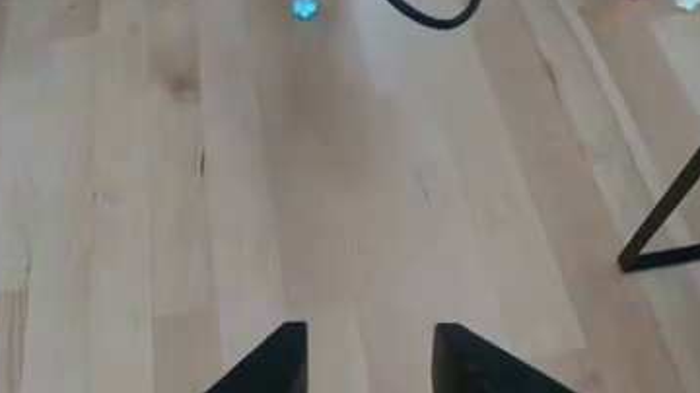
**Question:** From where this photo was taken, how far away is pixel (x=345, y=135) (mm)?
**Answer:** 503 millimetres

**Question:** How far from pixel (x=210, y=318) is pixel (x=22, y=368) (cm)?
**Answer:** 13.6 centimetres

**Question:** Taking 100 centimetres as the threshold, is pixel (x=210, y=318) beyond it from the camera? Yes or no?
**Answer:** no

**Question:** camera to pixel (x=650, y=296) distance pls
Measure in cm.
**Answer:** 41.6 centimetres

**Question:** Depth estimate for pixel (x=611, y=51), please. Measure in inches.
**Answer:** 21.0 inches

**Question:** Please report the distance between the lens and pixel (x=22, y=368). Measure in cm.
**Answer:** 41.0 centimetres

